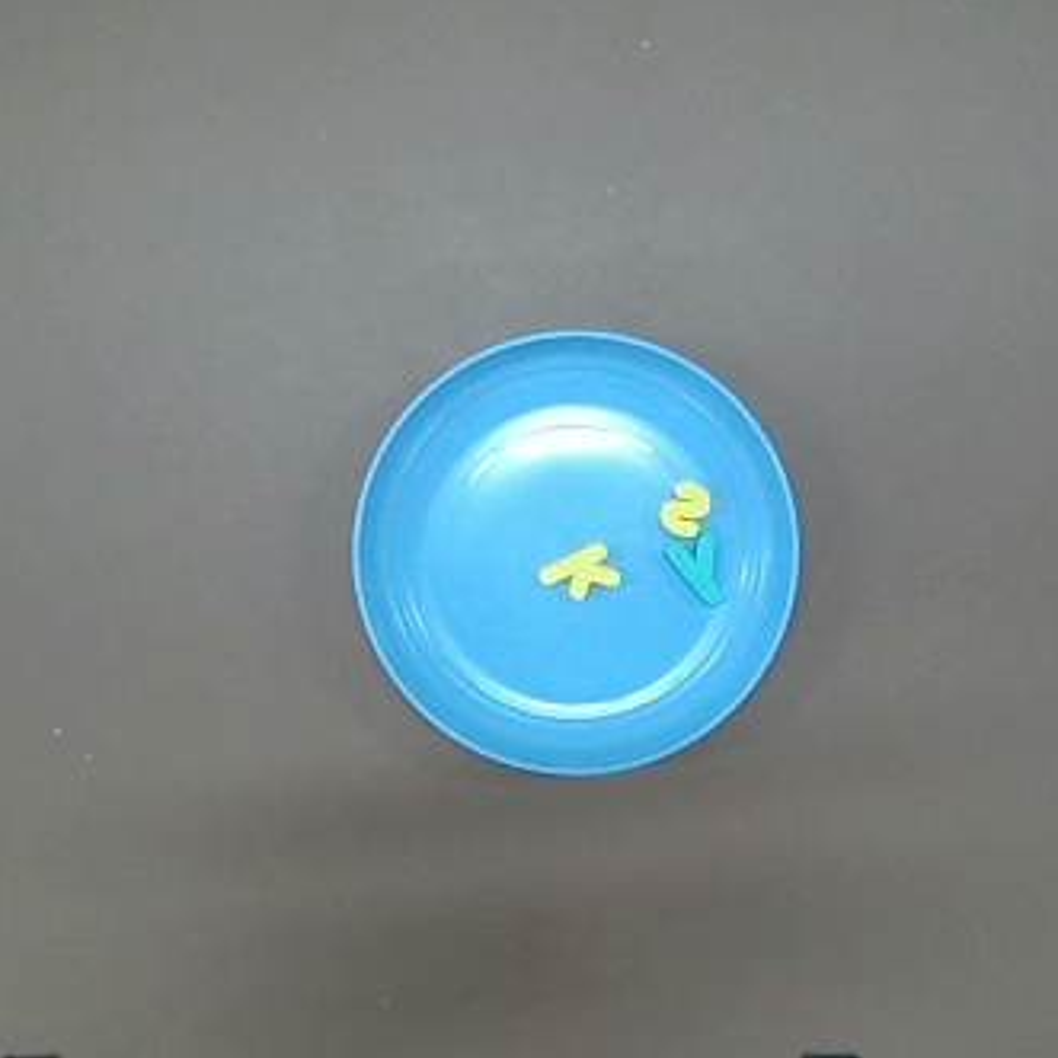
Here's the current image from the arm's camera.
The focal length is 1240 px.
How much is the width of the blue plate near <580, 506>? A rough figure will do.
Something like 20 centimetres.

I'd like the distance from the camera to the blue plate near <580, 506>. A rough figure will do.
I'd estimate 56 centimetres.

